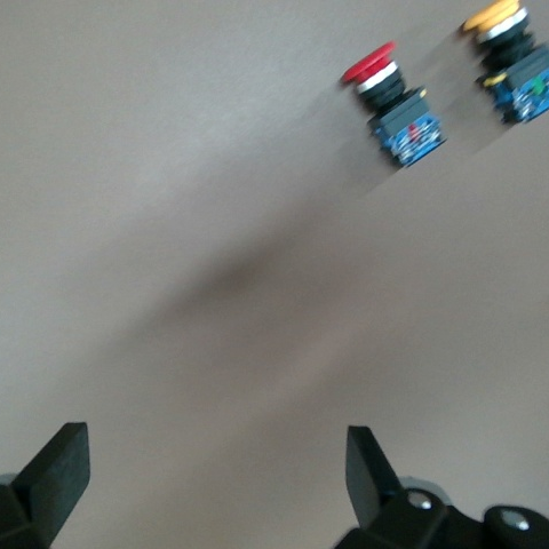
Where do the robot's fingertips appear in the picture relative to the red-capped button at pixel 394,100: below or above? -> below
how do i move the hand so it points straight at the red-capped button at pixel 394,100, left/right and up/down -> 110mm right, 163mm up
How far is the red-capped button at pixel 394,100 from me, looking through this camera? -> 301mm
